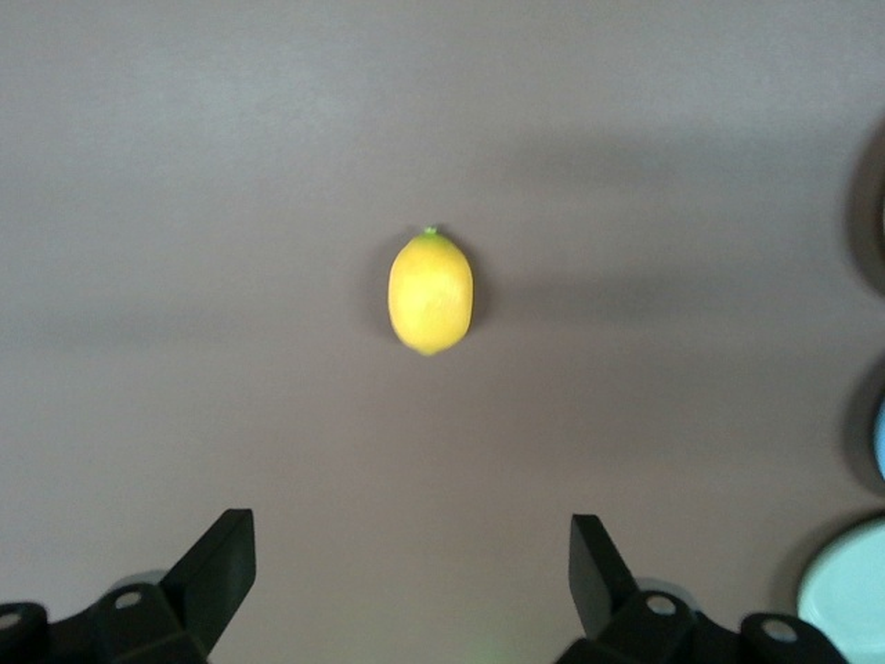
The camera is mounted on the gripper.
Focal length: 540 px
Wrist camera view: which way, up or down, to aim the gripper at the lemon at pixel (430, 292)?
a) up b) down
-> a)
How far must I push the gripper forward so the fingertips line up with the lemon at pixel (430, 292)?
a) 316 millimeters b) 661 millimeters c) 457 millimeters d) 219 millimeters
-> d)
